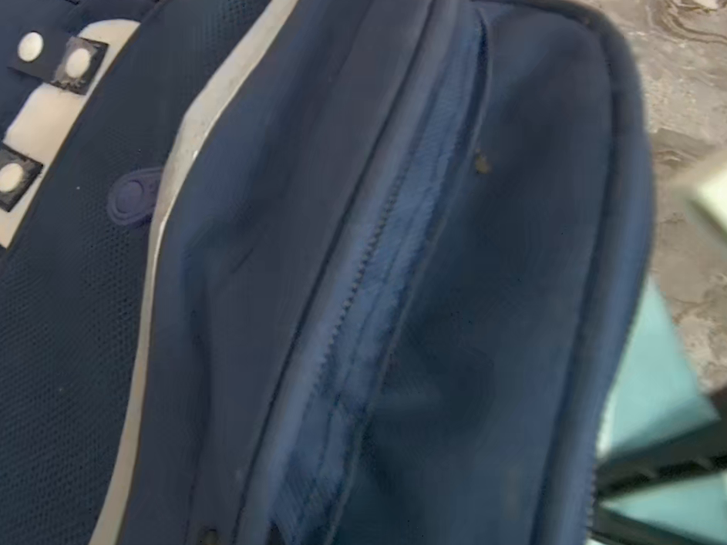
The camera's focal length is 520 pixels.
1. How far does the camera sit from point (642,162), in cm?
10.1
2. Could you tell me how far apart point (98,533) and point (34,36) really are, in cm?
25.7
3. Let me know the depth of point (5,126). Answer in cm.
23.2
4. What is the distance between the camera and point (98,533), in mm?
111
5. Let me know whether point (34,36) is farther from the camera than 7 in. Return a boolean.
True
